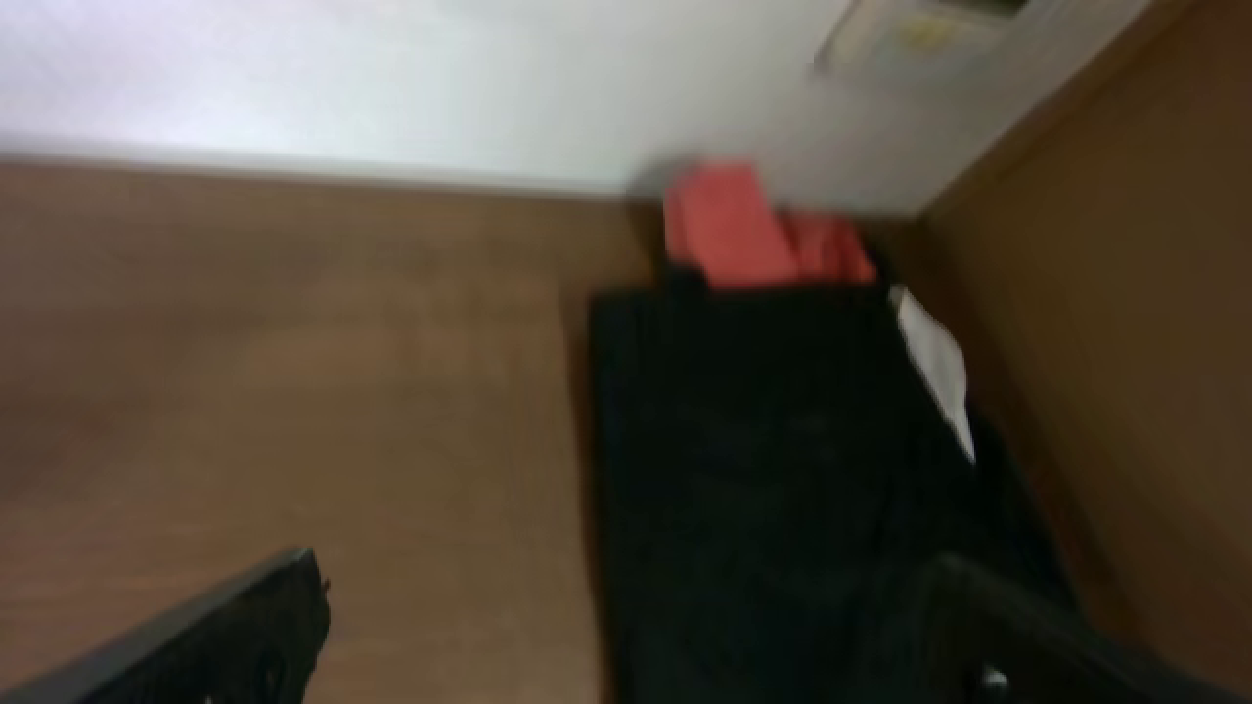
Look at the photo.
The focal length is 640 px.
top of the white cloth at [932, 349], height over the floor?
0.037 m
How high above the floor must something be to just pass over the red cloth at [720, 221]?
0.066 m
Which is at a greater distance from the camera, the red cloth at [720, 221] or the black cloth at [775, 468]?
the red cloth
